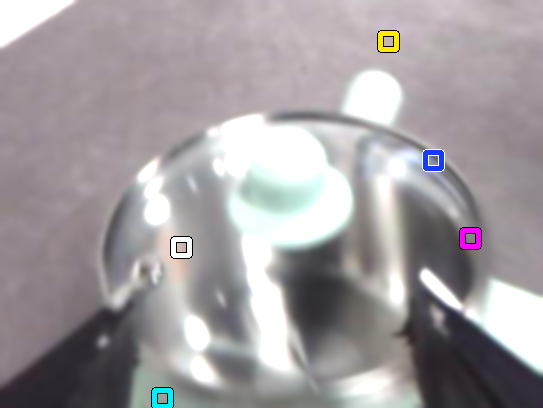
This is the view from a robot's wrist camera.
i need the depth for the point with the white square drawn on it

around 34.5 cm

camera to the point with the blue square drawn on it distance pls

around 34.8 cm

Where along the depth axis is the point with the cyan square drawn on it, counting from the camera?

around 29.7 cm

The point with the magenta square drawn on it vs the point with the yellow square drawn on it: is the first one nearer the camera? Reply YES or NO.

YES

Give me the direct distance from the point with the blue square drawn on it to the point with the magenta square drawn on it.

around 4.4 cm

